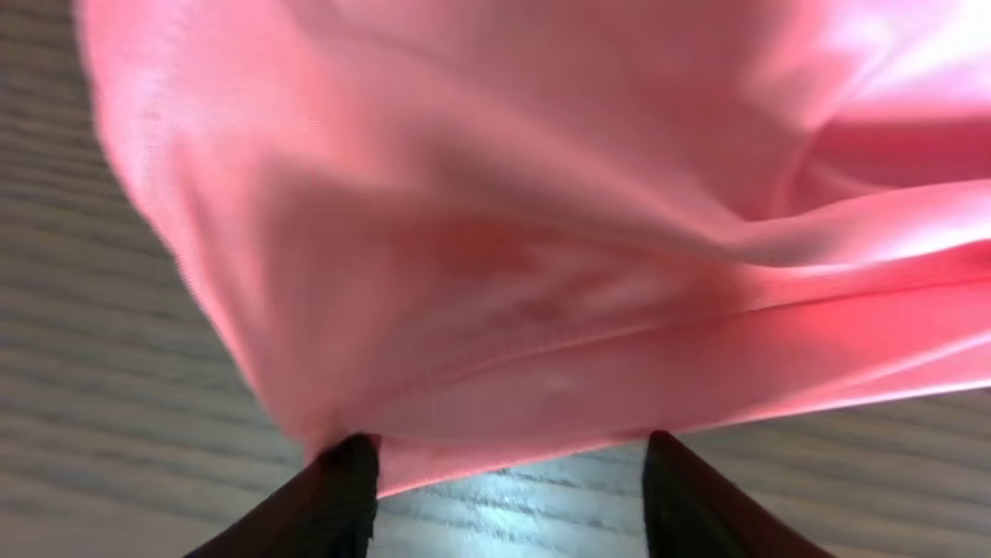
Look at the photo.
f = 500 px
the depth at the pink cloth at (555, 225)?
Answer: ~9.6 cm
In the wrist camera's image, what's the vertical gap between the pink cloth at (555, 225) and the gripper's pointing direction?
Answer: up by 3.9 cm
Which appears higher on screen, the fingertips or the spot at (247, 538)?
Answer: the fingertips
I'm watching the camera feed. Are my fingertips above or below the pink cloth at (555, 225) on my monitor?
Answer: below
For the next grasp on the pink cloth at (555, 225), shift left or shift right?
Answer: right
